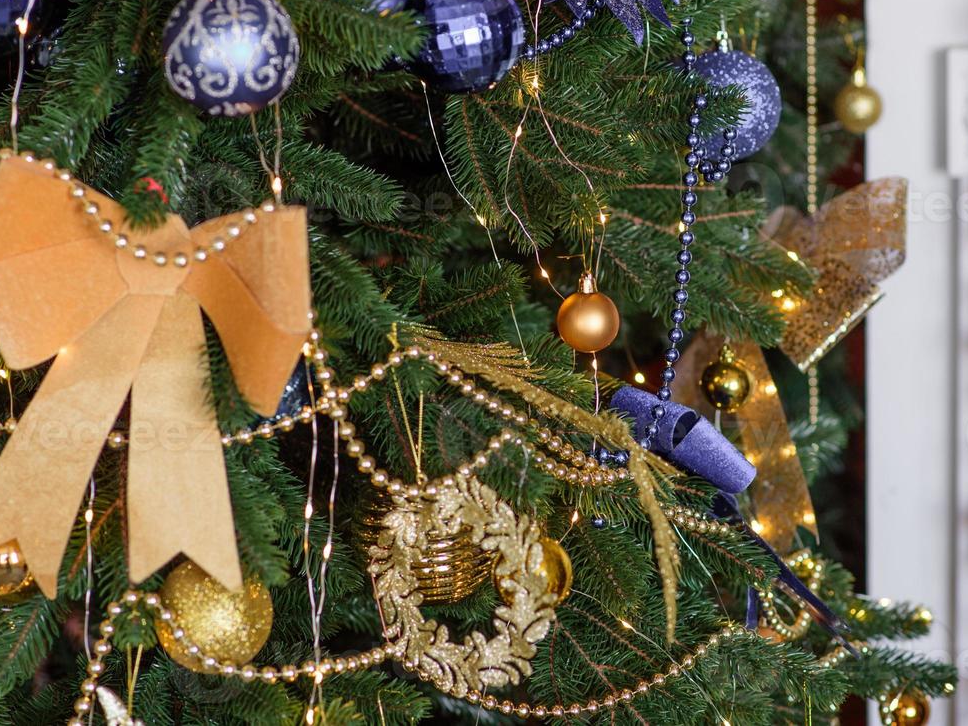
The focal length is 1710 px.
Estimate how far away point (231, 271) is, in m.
1.007
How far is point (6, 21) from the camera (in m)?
1.010
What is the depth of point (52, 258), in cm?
98.4
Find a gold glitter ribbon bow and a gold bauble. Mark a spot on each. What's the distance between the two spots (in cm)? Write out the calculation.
Gold glitter ribbon bow: at (121, 359), depth ≈ 101.8 cm
Gold bauble: at (213, 618), depth ≈ 107.6 cm
Gap in the image plane ≈ 17.3 cm
Depth gap = 107.6 - 101.8 = 5.8 cm
Total distance = √(gap in the image plane² + depth gap²) = √(17.3² + 5.8²) = 18.2 cm
